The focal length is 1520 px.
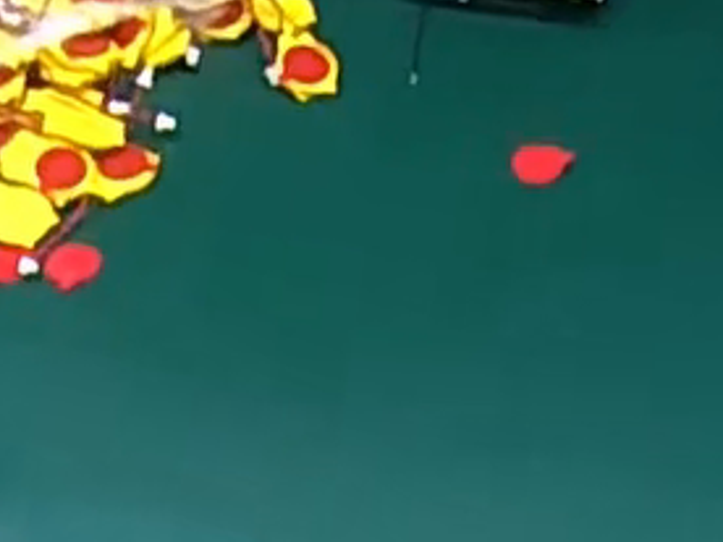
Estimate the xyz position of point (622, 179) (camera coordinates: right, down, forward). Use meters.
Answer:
(0.080, -0.028, 0.466)

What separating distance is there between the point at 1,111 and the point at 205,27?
76 millimetres

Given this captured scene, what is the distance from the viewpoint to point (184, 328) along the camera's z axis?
43.4 cm

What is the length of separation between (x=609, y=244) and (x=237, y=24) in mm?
153

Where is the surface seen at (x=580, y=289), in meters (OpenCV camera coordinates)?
(0.063, 0.005, 0.432)

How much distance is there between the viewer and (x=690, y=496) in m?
0.385

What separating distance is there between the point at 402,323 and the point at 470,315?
1.9cm

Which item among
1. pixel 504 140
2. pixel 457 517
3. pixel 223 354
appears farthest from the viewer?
pixel 504 140

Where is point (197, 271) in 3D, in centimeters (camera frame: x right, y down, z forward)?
(-4.8, 0.0, 44.8)

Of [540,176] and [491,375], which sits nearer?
[491,375]

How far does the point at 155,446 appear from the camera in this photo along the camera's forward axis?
410 millimetres

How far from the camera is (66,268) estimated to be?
1.477ft

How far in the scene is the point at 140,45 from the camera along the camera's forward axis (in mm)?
500

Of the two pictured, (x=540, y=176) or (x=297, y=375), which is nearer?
(x=297, y=375)

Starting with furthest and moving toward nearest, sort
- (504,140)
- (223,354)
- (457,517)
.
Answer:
(504,140)
(223,354)
(457,517)

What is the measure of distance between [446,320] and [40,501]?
4.77 inches

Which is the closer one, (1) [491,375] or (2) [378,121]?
(1) [491,375]

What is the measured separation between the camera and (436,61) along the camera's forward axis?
508 mm

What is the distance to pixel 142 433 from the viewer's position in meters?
0.413

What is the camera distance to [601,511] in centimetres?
38.3

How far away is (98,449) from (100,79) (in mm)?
137

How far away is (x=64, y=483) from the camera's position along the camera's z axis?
40.3 cm

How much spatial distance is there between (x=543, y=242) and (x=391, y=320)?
0.054 metres
